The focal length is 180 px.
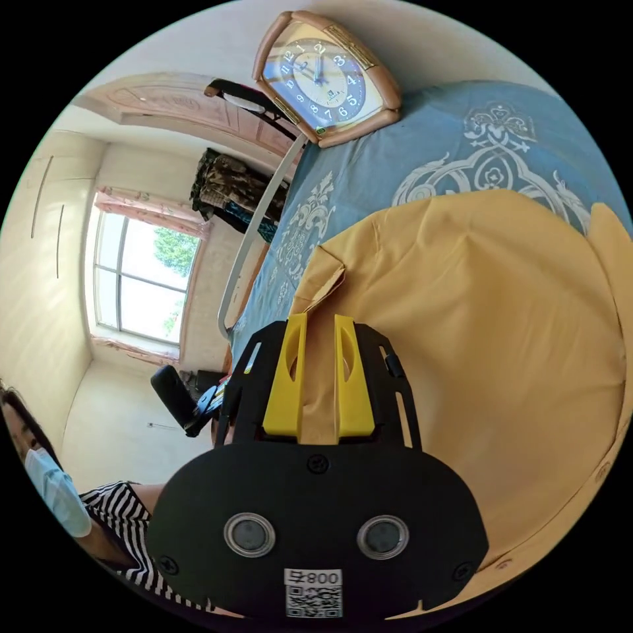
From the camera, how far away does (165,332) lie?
331.3 centimetres

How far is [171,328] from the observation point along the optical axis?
3.309 meters

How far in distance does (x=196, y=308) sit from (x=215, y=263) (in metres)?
1.038

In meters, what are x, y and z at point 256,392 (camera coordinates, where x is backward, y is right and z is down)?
(-0.070, -0.026, 0.029)

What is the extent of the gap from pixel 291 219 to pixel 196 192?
1980 mm

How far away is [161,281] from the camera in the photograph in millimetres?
2733

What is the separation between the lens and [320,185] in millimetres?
470

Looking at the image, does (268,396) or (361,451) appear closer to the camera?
(361,451)

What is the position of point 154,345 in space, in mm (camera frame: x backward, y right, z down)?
(-3228, -3819, 537)

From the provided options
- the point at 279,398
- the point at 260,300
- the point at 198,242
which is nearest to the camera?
the point at 279,398

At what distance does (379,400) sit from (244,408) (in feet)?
0.178

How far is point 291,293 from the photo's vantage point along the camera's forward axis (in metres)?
0.447

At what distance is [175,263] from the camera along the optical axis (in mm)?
2635

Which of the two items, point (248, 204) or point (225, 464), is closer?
point (225, 464)

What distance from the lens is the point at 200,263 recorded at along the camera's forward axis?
2.723 metres

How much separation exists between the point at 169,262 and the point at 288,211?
10.881 feet

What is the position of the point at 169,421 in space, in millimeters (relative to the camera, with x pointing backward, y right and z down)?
(-2944, -3371, 2200)

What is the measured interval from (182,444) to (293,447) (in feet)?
15.352

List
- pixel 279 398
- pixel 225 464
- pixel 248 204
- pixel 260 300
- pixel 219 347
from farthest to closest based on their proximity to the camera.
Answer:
pixel 219 347
pixel 248 204
pixel 260 300
pixel 279 398
pixel 225 464

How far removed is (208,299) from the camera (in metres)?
3.138

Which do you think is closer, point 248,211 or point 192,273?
point 248,211

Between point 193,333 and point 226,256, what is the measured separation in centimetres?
184.2

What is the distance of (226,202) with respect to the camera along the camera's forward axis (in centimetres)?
170.5
